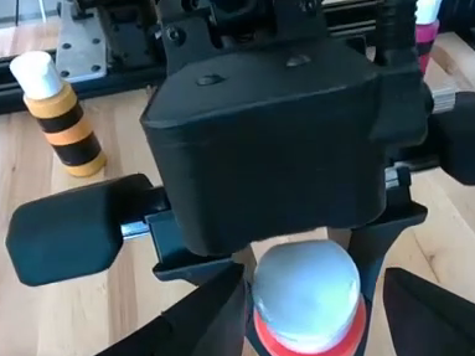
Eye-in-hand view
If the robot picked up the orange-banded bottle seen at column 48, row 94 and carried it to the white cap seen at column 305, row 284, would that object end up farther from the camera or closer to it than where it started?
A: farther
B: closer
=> B: closer
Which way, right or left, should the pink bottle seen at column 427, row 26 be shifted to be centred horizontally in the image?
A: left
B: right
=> A: left
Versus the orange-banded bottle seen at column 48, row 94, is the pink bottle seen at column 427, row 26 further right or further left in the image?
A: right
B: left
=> A: right
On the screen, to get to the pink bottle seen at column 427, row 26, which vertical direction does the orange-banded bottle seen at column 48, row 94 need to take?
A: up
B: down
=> A: up
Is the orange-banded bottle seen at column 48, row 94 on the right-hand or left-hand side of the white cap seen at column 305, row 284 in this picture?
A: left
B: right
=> A: left
